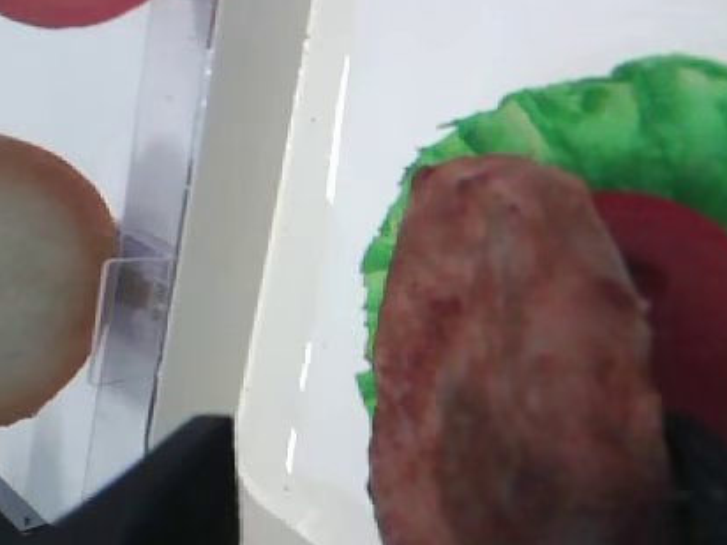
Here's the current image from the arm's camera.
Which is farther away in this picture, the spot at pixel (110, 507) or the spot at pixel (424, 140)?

The more distant is the spot at pixel (424, 140).

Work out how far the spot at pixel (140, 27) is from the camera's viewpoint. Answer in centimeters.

The spot at pixel (140, 27) sits about 29.1 centimetres away.

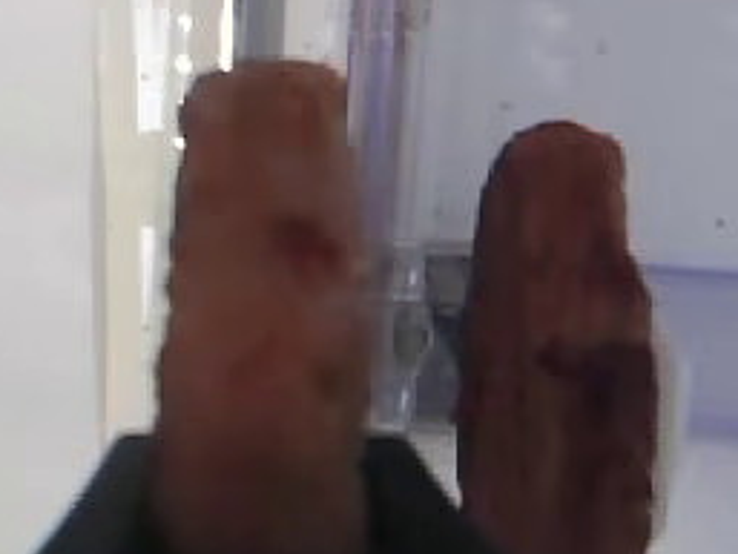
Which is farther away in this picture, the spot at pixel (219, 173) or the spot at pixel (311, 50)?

The more distant is the spot at pixel (311, 50).

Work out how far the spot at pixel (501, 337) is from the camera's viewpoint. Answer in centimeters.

The spot at pixel (501, 337) sits about 19.8 centimetres away.

